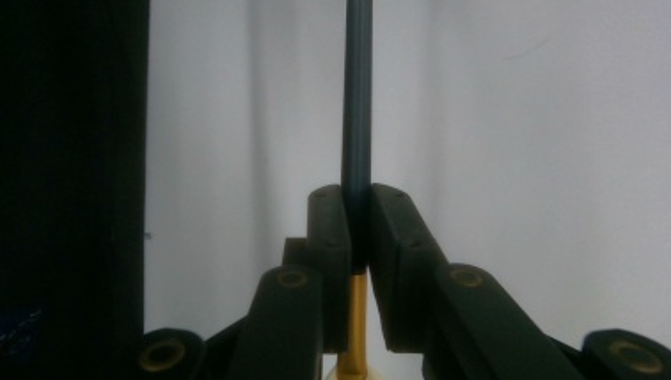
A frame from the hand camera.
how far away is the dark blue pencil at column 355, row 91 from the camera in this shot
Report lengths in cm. About 9.2 centimetres
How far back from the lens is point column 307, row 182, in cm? About 19.0 centimetres
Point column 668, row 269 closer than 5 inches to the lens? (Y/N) N
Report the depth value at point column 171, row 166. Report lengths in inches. About 7.2 inches
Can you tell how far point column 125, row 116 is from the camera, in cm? About 18.2 centimetres
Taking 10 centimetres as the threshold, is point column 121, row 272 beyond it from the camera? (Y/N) Y
